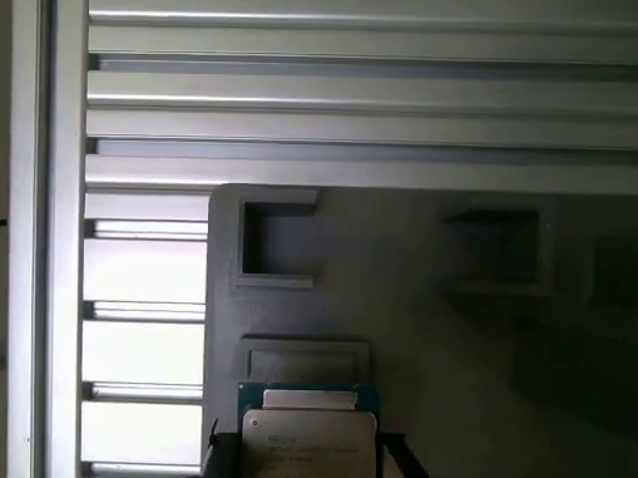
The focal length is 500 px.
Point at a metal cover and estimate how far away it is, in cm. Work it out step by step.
Position in the image: (308, 466)
Opposite edges: (241, 468), (375, 470)
Size in pixels = √((375 - 241)² + (470 - 468)²) = 134 px
True size ≈ 4.2 cm
Distance = focal length × true size / size in pixels = 500 × 4.2 / 134 = 15.7 cm
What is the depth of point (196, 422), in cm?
24.1
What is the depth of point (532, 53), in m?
0.232
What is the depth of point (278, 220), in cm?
23.1
